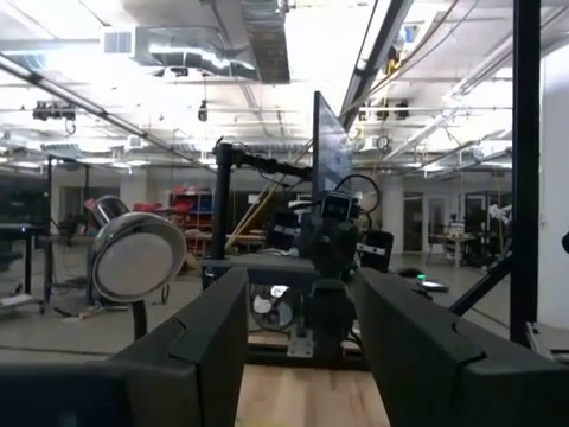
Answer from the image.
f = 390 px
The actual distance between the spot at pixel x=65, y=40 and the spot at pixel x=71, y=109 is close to 112 cm.
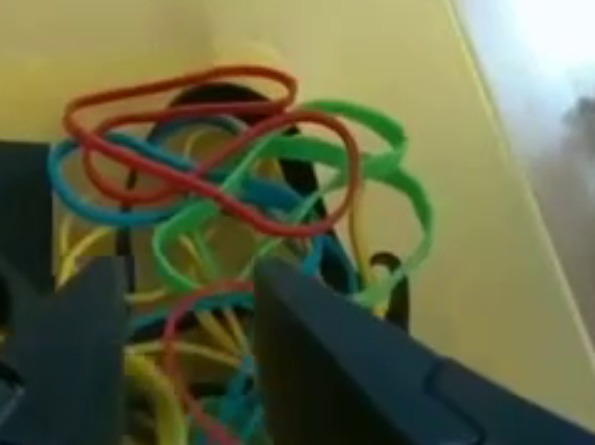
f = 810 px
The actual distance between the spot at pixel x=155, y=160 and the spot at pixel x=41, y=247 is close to 4 cm.
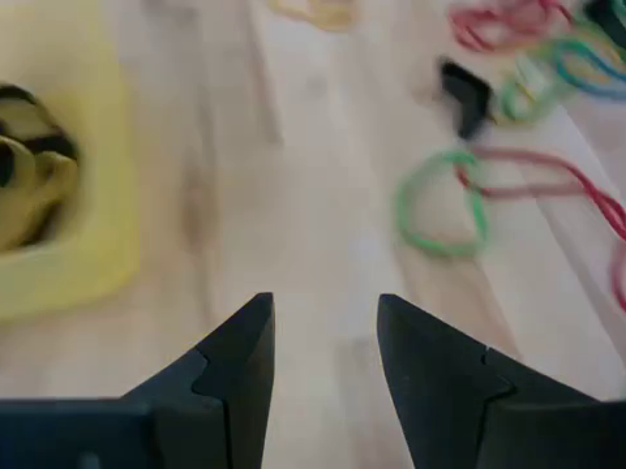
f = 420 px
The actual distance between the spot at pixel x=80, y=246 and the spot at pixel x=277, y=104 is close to 16 cm.
